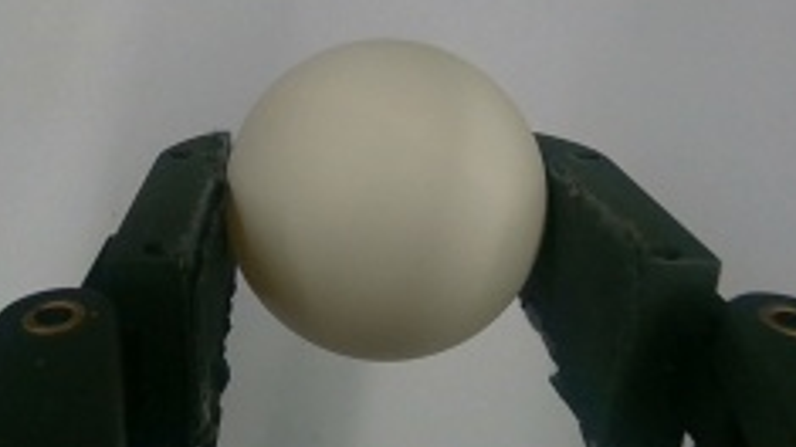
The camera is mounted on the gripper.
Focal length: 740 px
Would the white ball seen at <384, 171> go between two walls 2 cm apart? No.
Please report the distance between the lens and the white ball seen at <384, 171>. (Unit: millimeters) I'd say 81 mm.
